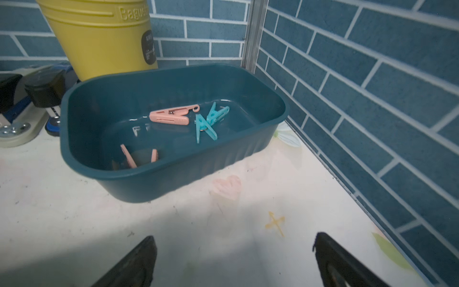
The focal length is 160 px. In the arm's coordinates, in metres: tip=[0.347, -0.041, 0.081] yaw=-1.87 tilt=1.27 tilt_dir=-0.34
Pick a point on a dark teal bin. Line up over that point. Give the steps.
Dark teal bin: at (107, 106)
Spot straight below the gripper: (222, 271)
Error right in the image ≈ -0.171 m
Error up in the image ≈ 0.166 m
Image right, in the arm's axes = (cos(yaw), sin(yaw)) = (cos(-1.87), sin(-1.87)) = (-0.295, -0.956)
Image up, in the arm's axes = (-sin(yaw), cos(yaw)) = (0.956, -0.295)
Move = error right × image right + error up × image up = -0.171 × (-0.295, -0.956) + 0.166 × (0.956, -0.295) = (0.209, 0.115) m
Target = tip + move = (0.347, -0.041) + (0.209, 0.115) = (0.556, 0.074) m
Length of the move = √(0.209² + 0.115²) = 0.239 m
Lined up before the move (within 0.02 m)? 0.239 ≥ 0.02, so no
